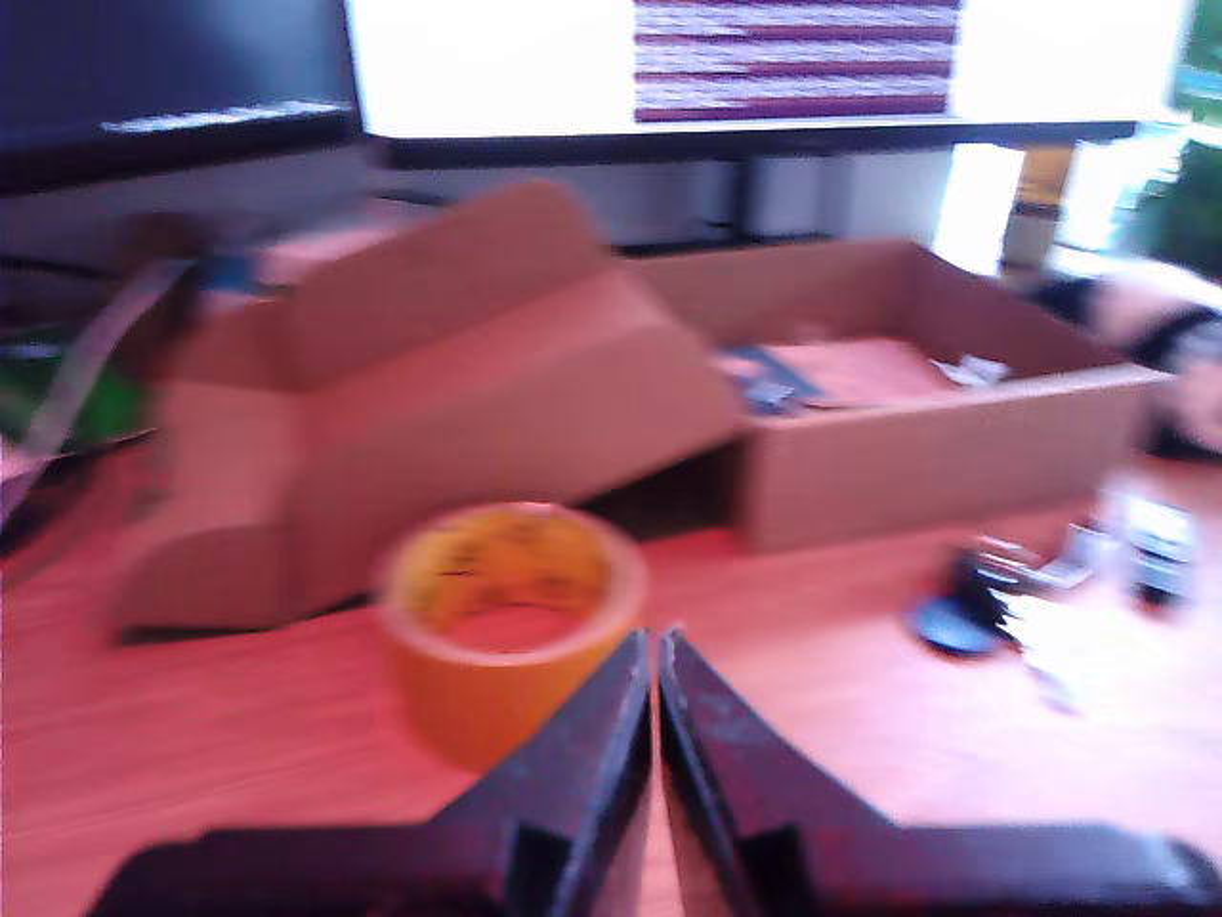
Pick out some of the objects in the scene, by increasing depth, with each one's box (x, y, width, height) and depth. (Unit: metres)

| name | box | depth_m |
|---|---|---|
| orange tape roll | [376, 502, 271, 268] | 0.348 |
| brown cardboard box | [636, 241, 529, 309] | 0.396 |
| computer monitor | [0, 0, 361, 197] | 0.418 |
| brown cardboard box | [113, 183, 628, 446] | 0.457 |
| computer monitor | [348, 0, 843, 168] | 0.533 |

